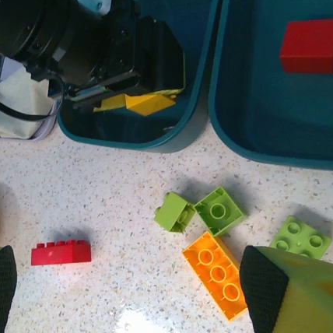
How much should the claw move across and up or down to aim at the red brick @ (312, 45) (cm)? Round it.
right 15 and up 4
What distance along the pointing axis separates the jaws from the red brick @ (312, 45) (cm)? Round it.
19
